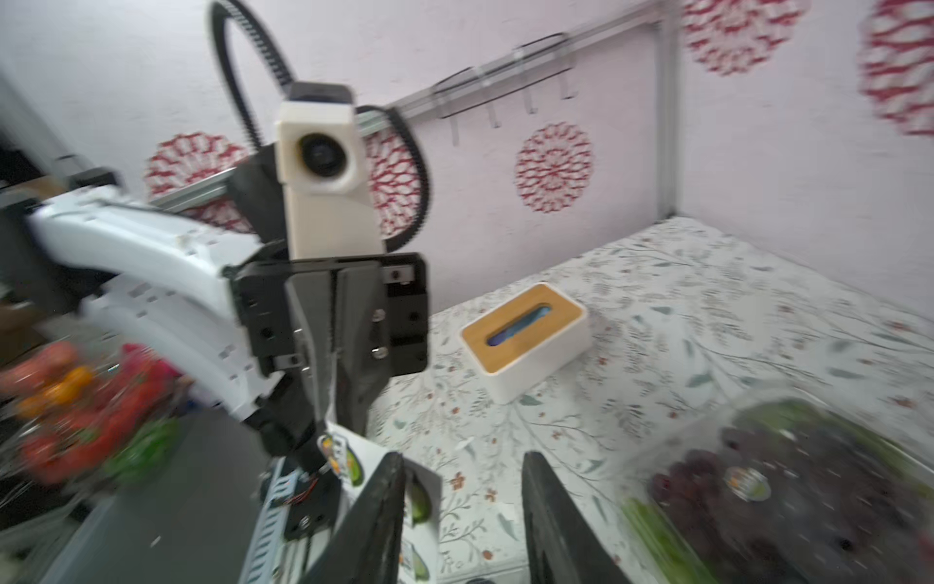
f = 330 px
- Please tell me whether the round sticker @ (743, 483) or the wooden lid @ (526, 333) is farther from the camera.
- the wooden lid
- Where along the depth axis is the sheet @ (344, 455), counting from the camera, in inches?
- 4.0in
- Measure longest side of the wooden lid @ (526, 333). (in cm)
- 16.7cm
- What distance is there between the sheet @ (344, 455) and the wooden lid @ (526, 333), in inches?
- 16.0in
